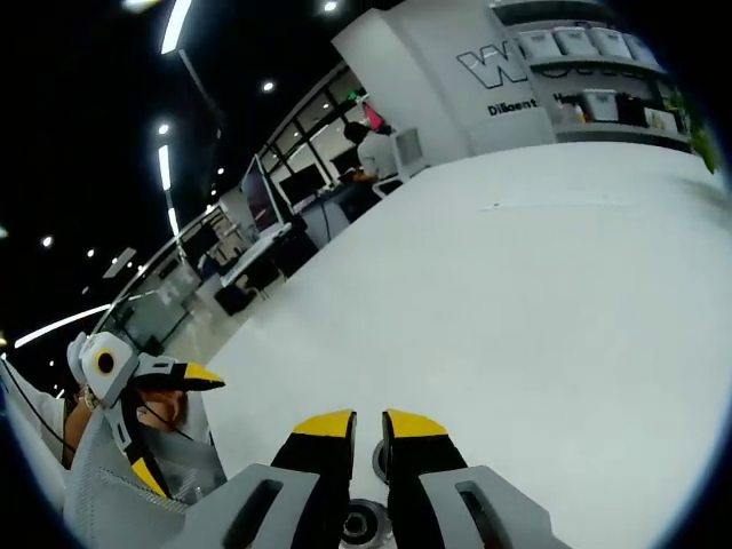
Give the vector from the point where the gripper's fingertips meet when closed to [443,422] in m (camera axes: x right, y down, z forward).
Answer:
(0.052, 0.039, 0.032)

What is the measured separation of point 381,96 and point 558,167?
218.2 cm

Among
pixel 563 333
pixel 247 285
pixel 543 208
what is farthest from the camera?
pixel 247 285

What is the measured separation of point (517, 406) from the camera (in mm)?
135

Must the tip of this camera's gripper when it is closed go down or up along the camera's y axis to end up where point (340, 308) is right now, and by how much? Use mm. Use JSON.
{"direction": "up", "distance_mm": 34}

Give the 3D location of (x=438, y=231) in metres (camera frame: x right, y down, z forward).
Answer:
(0.127, -0.108, 0.420)

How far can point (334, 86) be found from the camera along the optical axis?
277.7 centimetres

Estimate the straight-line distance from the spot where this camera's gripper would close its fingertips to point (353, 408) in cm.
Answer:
9.9

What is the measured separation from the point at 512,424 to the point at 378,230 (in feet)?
1.73

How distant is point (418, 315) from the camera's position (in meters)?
0.27

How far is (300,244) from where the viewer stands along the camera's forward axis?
8.487ft

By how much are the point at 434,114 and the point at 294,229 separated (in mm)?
1935

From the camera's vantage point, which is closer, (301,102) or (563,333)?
(563,333)

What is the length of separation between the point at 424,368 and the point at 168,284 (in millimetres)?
5529

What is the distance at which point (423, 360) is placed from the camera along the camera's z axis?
0.22m

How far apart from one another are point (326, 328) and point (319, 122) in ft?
14.08

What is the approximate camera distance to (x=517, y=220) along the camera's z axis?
32.1 centimetres

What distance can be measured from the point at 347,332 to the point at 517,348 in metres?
0.21

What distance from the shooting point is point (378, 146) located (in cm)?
174.9

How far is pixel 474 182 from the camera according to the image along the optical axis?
1.832 feet

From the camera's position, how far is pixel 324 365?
0.28 metres

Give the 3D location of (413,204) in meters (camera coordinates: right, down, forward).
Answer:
(0.123, -0.239, 0.632)

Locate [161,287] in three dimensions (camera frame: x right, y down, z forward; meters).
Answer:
(-4.314, -0.059, 3.662)

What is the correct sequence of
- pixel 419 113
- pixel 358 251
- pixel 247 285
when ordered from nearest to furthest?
pixel 358 251, pixel 419 113, pixel 247 285

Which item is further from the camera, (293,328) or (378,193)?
(378,193)

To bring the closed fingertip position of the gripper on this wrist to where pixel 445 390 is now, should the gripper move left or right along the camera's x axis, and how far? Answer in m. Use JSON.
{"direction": "right", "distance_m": 0.059}

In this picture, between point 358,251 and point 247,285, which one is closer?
point 358,251
